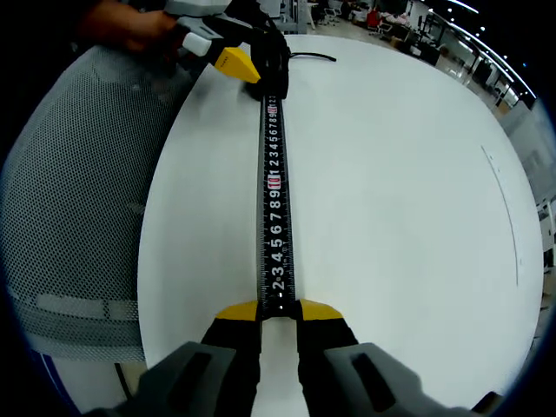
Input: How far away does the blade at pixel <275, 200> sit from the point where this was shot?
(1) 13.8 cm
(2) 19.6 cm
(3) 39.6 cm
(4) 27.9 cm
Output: (1)
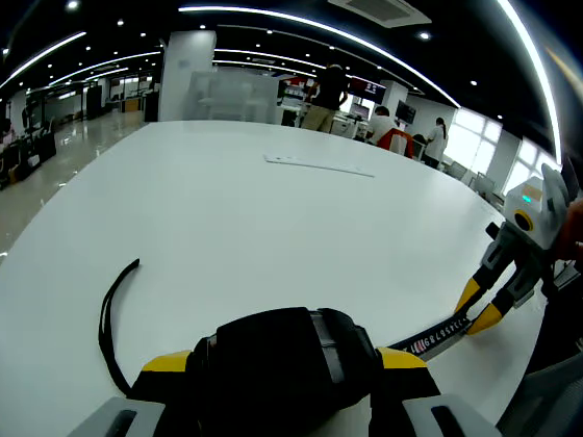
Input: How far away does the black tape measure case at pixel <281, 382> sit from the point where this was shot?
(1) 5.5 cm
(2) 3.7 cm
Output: (1)
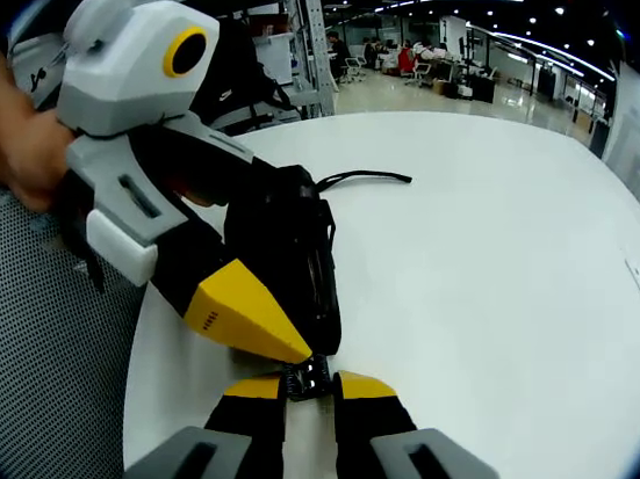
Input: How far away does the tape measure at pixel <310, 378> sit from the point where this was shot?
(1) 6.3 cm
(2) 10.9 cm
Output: (2)
